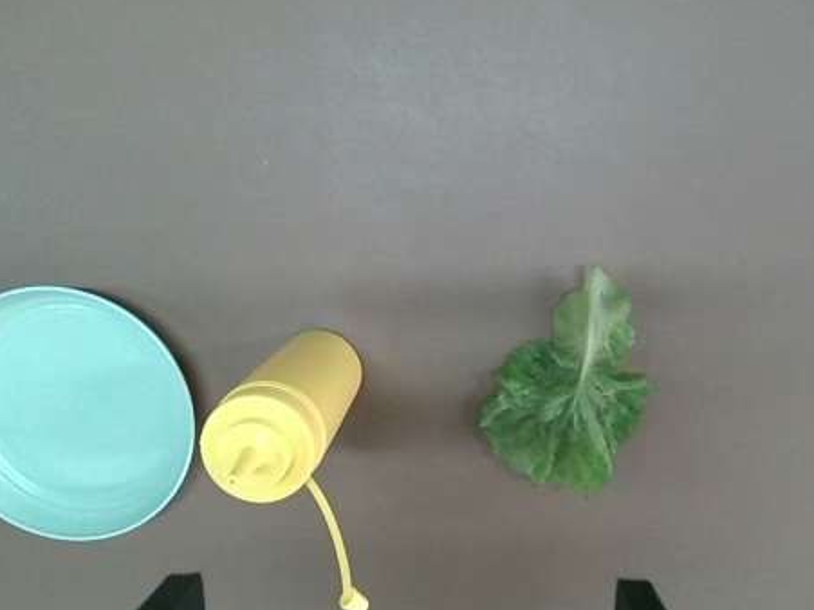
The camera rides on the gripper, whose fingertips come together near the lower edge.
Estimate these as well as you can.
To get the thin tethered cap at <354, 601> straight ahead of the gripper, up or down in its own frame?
Down.
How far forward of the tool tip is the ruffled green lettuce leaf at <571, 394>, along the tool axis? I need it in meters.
0.348 m.
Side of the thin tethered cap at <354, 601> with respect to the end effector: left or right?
Left.
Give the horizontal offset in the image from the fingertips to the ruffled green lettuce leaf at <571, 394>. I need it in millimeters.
93 mm to the right.
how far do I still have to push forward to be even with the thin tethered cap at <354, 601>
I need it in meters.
0.164 m.
